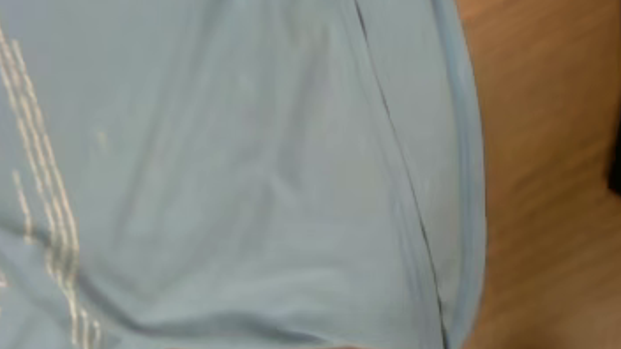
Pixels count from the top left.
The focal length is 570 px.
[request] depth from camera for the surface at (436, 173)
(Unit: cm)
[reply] It's roughly 34.2cm from the lens.
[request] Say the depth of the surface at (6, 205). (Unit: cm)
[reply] 42.9cm or so.
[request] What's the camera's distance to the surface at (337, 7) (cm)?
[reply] About 34.3cm.
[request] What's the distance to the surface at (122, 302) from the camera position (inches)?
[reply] The camera is 16.4in from the surface at (122, 302).
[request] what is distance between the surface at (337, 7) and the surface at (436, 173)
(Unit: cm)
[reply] About 11.5cm.
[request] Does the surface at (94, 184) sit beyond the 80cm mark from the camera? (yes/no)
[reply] no
